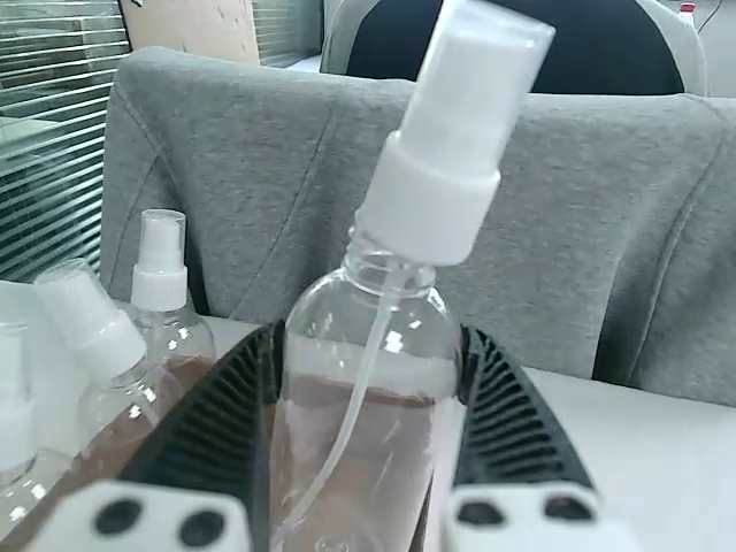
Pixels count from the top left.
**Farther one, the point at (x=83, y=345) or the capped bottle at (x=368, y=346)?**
The point at (x=83, y=345).

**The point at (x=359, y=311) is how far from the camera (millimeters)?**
117 millimeters.

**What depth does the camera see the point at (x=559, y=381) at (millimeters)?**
370 millimeters.

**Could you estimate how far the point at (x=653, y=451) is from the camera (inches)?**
12.5 inches.

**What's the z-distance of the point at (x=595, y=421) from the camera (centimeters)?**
33.8 centimeters.

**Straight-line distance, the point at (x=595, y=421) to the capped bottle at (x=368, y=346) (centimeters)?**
27.6 centimeters.

